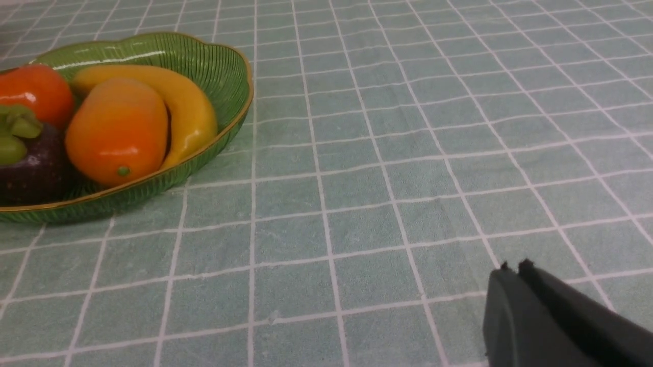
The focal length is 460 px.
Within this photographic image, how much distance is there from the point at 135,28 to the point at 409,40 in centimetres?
33.1

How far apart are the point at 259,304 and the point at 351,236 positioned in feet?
0.23

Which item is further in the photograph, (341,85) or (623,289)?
(341,85)

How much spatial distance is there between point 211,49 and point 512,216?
0.981 ft

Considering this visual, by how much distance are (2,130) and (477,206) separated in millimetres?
303

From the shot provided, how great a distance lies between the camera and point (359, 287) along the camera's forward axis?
265mm

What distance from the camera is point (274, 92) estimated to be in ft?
1.42

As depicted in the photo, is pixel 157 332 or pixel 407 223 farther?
pixel 407 223

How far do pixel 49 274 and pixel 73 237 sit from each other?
0.03 meters

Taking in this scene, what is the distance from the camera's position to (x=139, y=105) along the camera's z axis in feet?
1.07

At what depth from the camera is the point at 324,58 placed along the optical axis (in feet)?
1.57

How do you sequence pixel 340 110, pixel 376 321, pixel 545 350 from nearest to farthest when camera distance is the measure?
pixel 545 350, pixel 376 321, pixel 340 110

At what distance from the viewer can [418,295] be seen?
0.26 meters

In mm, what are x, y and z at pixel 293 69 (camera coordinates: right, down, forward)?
(-44, -123, 465)

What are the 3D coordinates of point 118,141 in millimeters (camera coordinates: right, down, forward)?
(-140, -32, 298)

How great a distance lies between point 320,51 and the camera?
0.49m

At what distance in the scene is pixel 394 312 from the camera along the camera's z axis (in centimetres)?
25.2

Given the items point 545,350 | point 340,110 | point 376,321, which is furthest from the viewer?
point 340,110

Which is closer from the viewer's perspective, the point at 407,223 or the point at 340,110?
the point at 407,223

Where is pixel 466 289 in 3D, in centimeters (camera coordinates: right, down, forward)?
(7.3, 5.5, 26.1)

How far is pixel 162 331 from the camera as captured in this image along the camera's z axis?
253 millimetres

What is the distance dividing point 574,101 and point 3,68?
1.907 feet

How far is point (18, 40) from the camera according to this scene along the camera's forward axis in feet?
1.85
